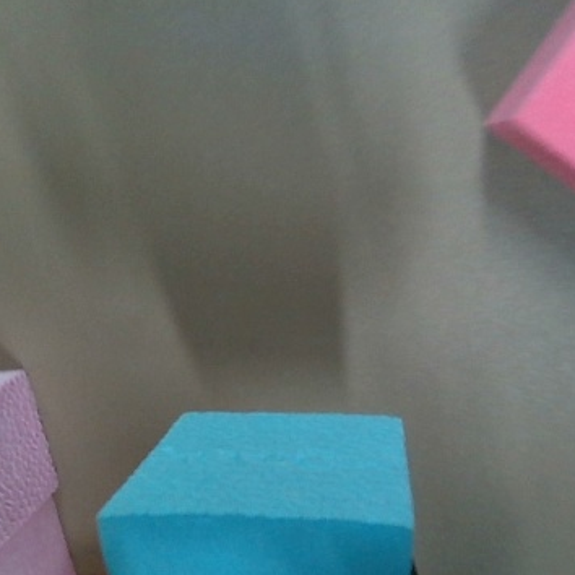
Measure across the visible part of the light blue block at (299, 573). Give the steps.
True size ≈ 5.7 cm
Edges: (109, 573), (410, 573)
Size in the image = 410 − 109 = 301 px
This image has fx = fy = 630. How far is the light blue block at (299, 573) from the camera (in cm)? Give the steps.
Depth = focal length × true size ÷ size in the image = 630 × 5.7 ÷ 301 = 11.9 cm
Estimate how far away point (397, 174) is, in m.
0.233
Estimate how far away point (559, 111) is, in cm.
16.5
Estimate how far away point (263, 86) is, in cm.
22.9
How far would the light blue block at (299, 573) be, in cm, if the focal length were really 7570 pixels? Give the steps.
Depth = focal length × true size ÷ size in the image = 7570 × 5.7 ÷ 301 = 143.4 cm
